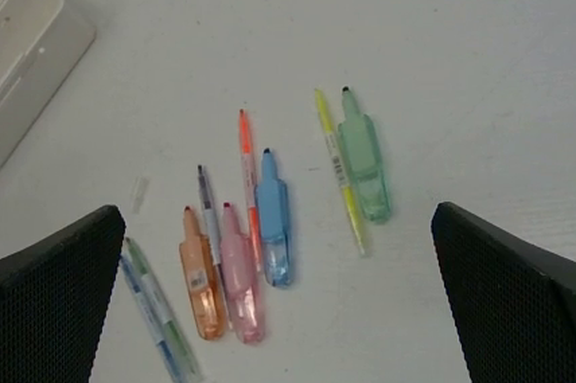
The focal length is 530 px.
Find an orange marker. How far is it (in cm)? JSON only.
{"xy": [201, 274], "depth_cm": 42.7}
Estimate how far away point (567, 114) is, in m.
0.36
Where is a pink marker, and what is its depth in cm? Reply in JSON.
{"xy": [242, 276], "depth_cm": 41.2}
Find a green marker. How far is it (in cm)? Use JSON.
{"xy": [362, 157], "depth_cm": 40.3}
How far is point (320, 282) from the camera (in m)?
0.39
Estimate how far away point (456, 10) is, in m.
0.42
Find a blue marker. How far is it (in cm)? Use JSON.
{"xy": [272, 218], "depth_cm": 41.6}
